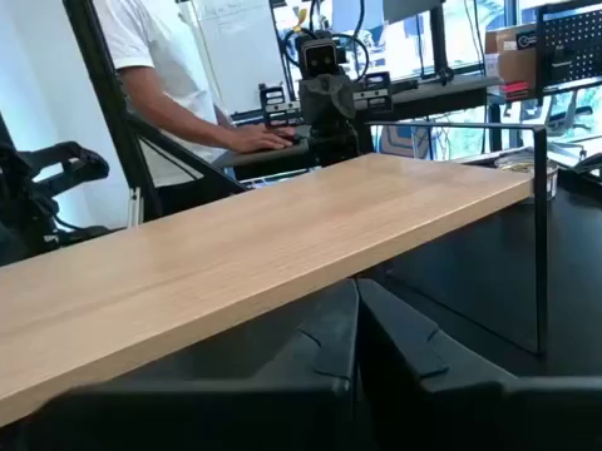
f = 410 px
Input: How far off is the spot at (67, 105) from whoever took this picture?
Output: 3127 mm.
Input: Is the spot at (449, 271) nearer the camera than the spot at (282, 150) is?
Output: Yep.
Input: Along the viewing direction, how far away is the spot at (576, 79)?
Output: 2015 mm.
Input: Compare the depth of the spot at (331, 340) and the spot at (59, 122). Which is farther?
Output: The spot at (59, 122).
